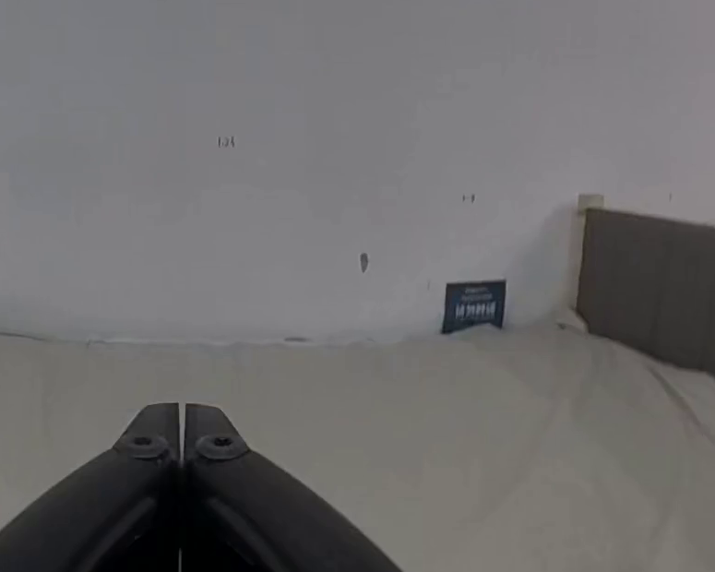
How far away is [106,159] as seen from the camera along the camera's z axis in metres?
1.083

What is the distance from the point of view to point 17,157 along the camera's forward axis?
1.024 metres

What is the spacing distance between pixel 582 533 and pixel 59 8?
1402 mm

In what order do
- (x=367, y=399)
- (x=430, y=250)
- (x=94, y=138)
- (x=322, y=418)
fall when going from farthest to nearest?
(x=430, y=250), (x=94, y=138), (x=367, y=399), (x=322, y=418)

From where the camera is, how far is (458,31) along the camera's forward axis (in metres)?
1.229

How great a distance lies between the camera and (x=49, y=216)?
3.540 feet

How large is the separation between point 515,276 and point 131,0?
120.1 cm

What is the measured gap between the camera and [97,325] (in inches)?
45.89

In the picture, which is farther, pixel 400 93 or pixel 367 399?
pixel 400 93

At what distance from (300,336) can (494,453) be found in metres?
0.649

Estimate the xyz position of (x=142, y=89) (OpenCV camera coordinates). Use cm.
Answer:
(-48.1, -44.7, 106.6)

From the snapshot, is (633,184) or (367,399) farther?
(633,184)

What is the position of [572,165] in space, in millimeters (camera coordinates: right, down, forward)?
(609, -297, 1391)

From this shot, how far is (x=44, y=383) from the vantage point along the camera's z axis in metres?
0.809

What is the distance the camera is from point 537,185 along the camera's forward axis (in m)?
1.374

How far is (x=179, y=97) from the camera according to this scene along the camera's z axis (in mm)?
1093

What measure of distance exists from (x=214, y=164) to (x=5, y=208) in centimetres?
53.2

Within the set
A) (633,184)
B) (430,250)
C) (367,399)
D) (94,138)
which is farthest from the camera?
(633,184)

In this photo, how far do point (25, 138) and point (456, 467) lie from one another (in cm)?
112.7

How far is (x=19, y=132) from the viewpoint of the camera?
1012mm

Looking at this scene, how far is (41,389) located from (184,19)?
86.9 centimetres

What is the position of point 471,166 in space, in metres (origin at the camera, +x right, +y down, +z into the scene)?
(0.298, -0.287, 1.314)

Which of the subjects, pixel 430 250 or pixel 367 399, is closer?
pixel 367 399
